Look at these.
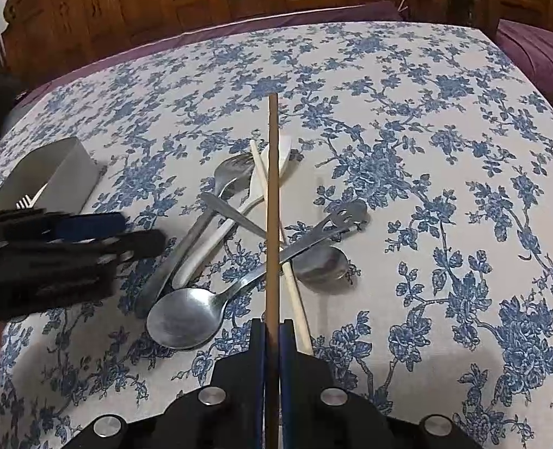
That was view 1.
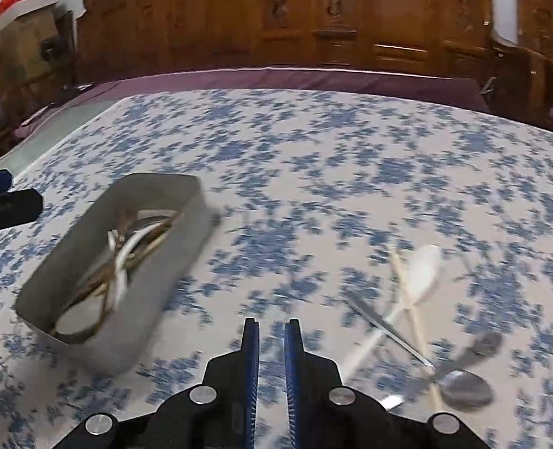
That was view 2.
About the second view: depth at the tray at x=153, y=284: 263 millimetres.
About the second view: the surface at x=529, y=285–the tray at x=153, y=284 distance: 346 millimetres.
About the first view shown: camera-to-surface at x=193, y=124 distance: 378 millimetres.
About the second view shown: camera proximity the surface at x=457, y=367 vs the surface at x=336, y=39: The surface at x=457, y=367.
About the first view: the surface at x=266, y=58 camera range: 474 millimetres.
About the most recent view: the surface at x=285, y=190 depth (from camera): 396 millimetres.
